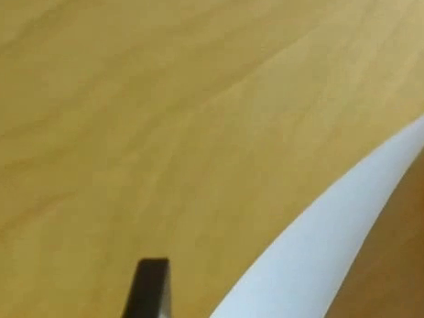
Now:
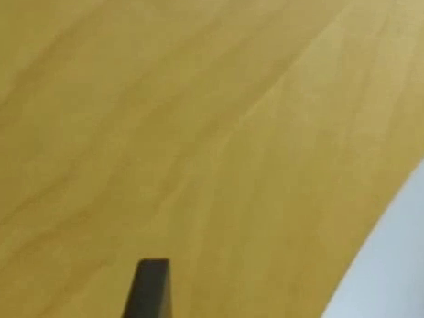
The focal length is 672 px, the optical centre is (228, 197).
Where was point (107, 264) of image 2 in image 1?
[69, 198]
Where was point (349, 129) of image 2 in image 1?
[292, 131]
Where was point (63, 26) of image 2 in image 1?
out of view
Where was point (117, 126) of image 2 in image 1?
[102, 85]
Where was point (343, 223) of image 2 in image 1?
[270, 207]
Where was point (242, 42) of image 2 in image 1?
[222, 39]
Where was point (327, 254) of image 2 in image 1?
[250, 229]
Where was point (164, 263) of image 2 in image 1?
on the gripper
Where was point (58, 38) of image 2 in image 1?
out of view
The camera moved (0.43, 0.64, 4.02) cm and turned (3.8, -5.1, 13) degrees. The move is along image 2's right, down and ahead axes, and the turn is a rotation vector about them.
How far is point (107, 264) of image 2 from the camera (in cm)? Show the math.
Same point in image 1: (69, 198)
Lens distortion: small
Without the rotation = (69, 198) rotated by (-3.8, 5.1, -13) degrees = (139, 271)
Disparity in x = 139 - 107 = 32 px
Pixels from centre = 139 - 228 = -89 px
Depth = (focal length * move right - pixels from centre * move ahead) / disparity = (672 * 0.43 - (-89) * 4.02) / 32 = (288.96 - (-357.78)) / 32 = 646.74 / 32 = 20.2 cm
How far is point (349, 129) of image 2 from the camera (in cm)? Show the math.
Same point in image 1: (292, 131)
Lens distortion: small
Without the rotation = (292, 131) rotated by (-3.8, 5.1, -13) degrees = (340, 155)
Disparity in y = 155 - 129 = 26 px
Pixels from centre = 155 - 197 = -42 px
Depth = (focal length * move down - pixels from centre * move ahead) / disparity = (672 * 0.64 - (-42) * 4.02) / 26 = (430.08 - (-168.84)) / 26 = 598.92 / 26 = 23.0 cm
